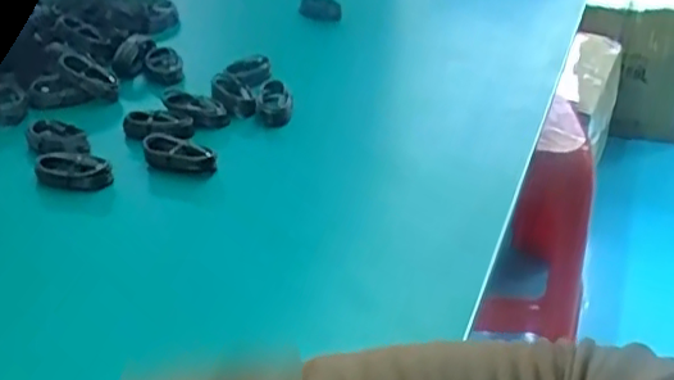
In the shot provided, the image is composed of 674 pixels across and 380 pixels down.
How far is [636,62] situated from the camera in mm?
1740

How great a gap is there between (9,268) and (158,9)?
20.54 inches

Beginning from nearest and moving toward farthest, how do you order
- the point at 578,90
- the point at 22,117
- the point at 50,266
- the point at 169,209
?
the point at 50,266
the point at 169,209
the point at 22,117
the point at 578,90

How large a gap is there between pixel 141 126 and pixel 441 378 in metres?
0.519

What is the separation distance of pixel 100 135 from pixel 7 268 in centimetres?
20.1

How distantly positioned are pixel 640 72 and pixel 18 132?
1479mm

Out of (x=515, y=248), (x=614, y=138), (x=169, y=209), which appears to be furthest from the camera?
(x=614, y=138)

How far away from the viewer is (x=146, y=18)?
94.5 centimetres

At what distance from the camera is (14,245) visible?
23.58 inches

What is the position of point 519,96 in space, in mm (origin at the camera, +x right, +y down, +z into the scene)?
(201, -102, 789)

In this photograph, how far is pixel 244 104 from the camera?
78.3 centimetres

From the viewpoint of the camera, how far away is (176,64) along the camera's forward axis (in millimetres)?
837

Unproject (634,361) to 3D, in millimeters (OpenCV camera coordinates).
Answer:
(130, 74, 312)

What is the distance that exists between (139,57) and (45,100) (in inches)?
4.85

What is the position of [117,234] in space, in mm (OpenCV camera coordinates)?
(-193, 39, 630)

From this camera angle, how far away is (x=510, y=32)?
3.203 ft

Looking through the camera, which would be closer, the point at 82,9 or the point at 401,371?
the point at 401,371

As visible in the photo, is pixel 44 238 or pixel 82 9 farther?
pixel 82 9

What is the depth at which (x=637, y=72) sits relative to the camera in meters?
1.739

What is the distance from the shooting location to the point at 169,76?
0.836 meters

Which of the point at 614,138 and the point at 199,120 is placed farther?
the point at 614,138

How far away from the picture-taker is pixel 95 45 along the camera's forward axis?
33.51 inches

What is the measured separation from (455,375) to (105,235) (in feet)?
1.344
